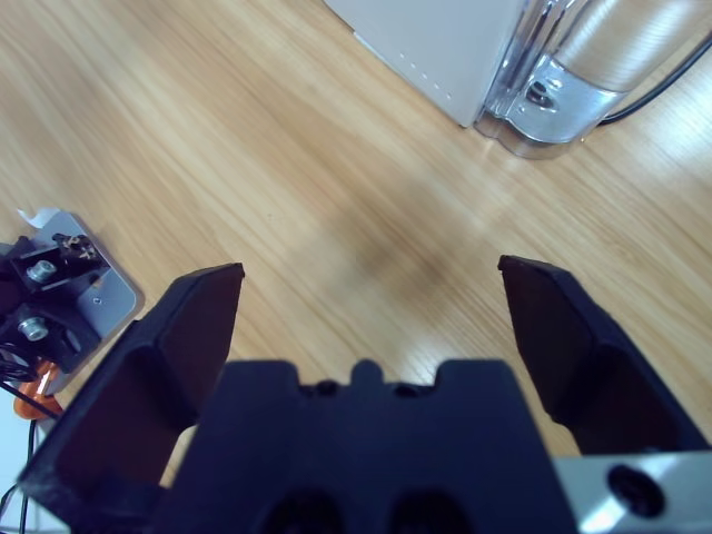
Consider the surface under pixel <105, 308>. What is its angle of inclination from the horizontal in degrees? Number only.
1

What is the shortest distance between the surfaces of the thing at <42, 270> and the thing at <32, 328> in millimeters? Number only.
23

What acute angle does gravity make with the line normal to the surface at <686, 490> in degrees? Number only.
47

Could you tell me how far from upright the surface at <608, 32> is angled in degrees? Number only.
4

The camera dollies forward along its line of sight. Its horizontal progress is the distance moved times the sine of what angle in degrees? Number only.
11

